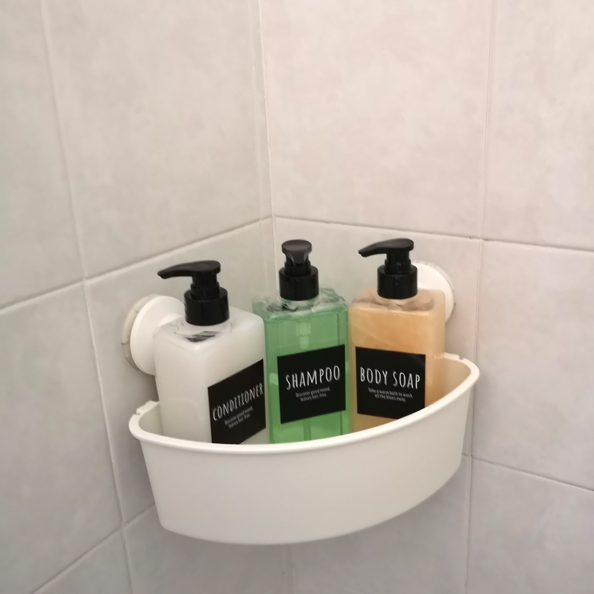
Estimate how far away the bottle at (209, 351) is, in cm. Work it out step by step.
Opposite edges: (206, 260), (210, 442)
Actual size: about 13.7 cm
Size in pixels = sqrt((210 - 206)^2 + (442 - 260)^2) = 182 px
Focal length: about 690 px
Distance from the camera = focal length * actual size / size in pixels = 690 * 13.7 / 182 = 51.9 cm
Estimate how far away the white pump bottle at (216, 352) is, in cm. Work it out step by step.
Opposite edges: (208, 260), (210, 442)
Actual size: about 13.7 cm
Size in pixels = sqrt((210 - 208)^2 + (442 - 260)^2) = 182 px
Distance from the camera = focal length * actual size / size in pixels = 690 * 13.7 / 182 = 51.9 cm
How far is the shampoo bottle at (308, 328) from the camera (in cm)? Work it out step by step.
Opposite edges: (291, 240), (317, 438)
Actual size: about 16.3 cm
Size in pixels = sqrt((317 - 291)^2 + (438 - 240)^2) = 200 px
Distance from the camera = focal length * actual size / size in pixels = 690 * 16.3 / 200 = 56.2 cm
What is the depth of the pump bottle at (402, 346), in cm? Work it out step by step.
Opposite edges: (394, 238), (393, 420)
Actual size: about 14.8 cm
Size in pixels = sqrt((394 - 393)^2 + (420 - 238)^2) = 182 px
Distance from the camera = focal length * actual size / size in pixels = 690 * 14.8 / 182 = 56.1 cm
